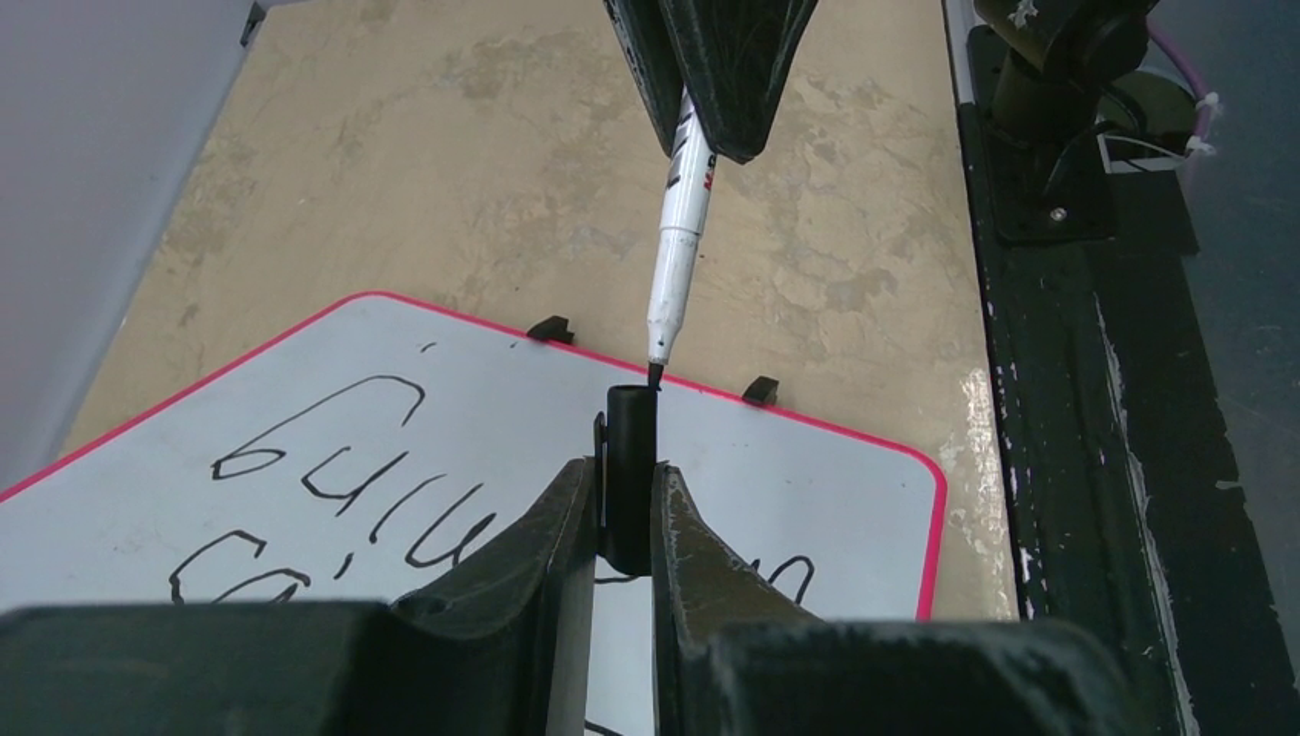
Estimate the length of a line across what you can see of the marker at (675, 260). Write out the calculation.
Real size ≈ 5.8 cm
Opposite edges: (652, 387), (700, 124)
Apparent size = √((700 − 652)² + (387 − 124)²) = 267 px
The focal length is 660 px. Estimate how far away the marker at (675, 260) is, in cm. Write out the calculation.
Depth = focal length × real size / apparent size = 660 × 5.8 / 267 = 14.3 cm
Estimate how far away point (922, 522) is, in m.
0.33
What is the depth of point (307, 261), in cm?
56.2
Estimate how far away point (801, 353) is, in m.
0.43
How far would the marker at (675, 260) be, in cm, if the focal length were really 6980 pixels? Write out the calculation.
Depth = focal length × real size / apparent size = 6980 × 5.8 / 267 = 151.6 cm
